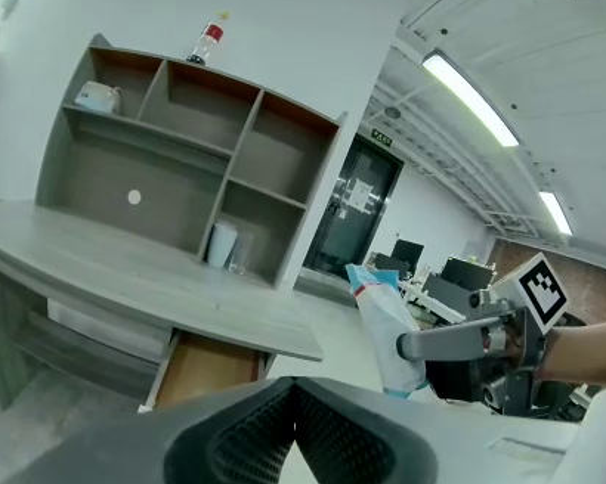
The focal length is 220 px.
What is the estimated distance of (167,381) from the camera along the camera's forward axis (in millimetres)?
343

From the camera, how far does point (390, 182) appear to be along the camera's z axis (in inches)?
156.56

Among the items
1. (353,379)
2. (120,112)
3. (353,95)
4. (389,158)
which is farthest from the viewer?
(389,158)

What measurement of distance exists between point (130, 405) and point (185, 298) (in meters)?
0.52

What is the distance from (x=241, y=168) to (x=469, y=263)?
8.439 ft

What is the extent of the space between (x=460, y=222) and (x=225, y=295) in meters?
5.32

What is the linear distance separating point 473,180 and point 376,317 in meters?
4.67

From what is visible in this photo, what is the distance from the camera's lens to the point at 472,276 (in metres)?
2.09

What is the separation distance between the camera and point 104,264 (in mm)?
379

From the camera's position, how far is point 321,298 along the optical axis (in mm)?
3423

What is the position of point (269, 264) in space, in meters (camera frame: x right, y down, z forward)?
(-0.120, 0.082, 0.797)

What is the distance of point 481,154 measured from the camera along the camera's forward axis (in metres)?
2.77

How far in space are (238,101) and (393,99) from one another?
2.62 metres

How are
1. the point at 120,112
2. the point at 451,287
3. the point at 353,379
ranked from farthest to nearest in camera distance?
1. the point at 451,287
2. the point at 353,379
3. the point at 120,112

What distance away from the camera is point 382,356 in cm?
19.2

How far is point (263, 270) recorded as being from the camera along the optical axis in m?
0.80

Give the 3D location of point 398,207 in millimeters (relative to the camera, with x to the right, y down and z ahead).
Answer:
(1779, -673, 4042)

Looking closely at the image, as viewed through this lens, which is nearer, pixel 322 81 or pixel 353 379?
pixel 322 81

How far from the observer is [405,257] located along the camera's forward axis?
3.26 m

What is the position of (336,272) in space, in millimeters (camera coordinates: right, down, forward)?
(613, 550, 4041)

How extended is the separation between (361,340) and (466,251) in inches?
149.54

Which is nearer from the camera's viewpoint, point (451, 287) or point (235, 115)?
point (235, 115)

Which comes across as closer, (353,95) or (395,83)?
(353,95)
